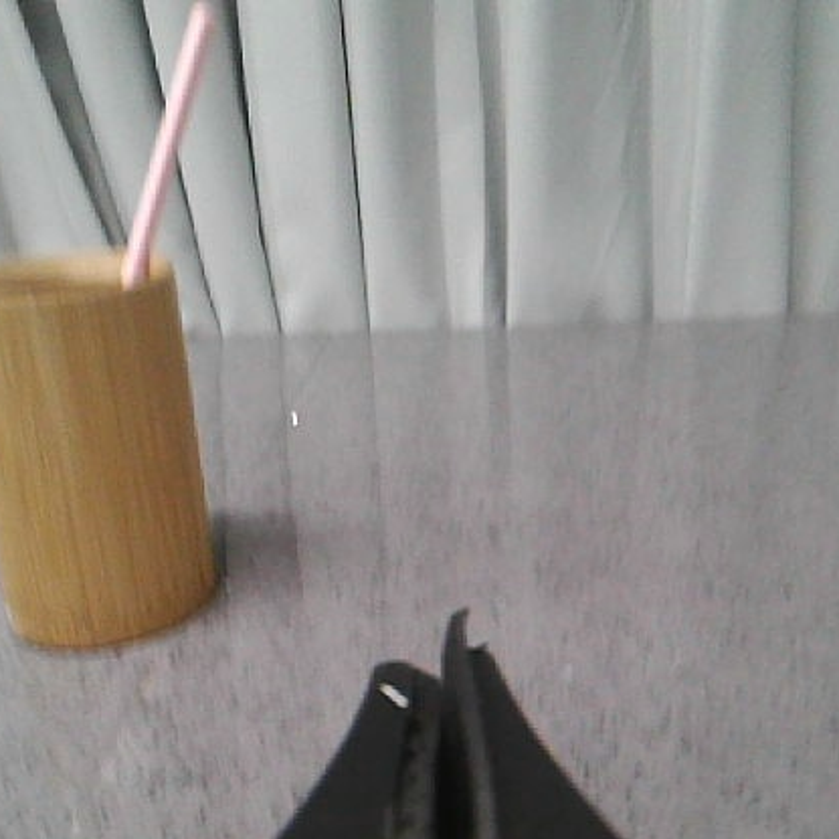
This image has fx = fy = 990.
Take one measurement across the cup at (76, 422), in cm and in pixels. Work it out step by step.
Actual span ≈ 15.1 cm
Endpoints: (51, 257), (111, 641)
Span in pixels = √((111 − 51)² + (641 − 257)²) = 389 px
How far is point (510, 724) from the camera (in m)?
0.095
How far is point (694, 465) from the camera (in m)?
0.505
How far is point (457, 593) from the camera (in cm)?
39.6
